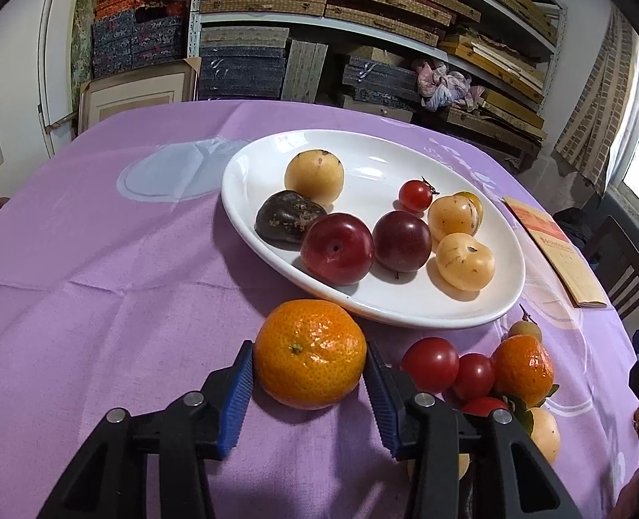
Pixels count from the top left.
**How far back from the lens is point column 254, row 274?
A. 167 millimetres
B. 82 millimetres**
A

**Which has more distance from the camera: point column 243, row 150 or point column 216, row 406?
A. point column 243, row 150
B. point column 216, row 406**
A

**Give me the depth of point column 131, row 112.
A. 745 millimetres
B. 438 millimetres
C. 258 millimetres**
B

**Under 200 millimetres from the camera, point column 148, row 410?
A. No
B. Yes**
B

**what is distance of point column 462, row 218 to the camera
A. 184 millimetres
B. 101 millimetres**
A

